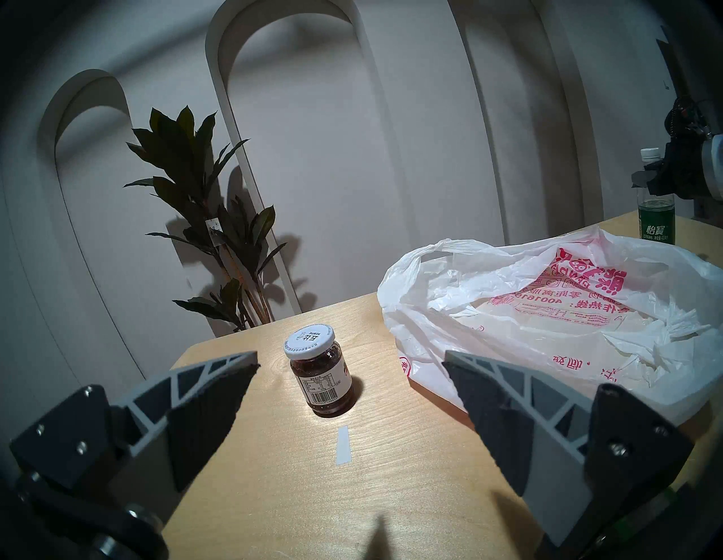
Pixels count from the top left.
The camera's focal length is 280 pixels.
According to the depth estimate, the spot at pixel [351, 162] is 1.56 m from the camera.
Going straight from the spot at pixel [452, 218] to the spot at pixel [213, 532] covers 1.58 m.
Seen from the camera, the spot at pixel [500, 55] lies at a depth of 1.44 m.
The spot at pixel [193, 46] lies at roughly 1.13 m from the camera.
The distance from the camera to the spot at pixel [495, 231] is 1.55 m.
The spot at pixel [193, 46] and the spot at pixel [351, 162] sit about 1.04 m from each other.
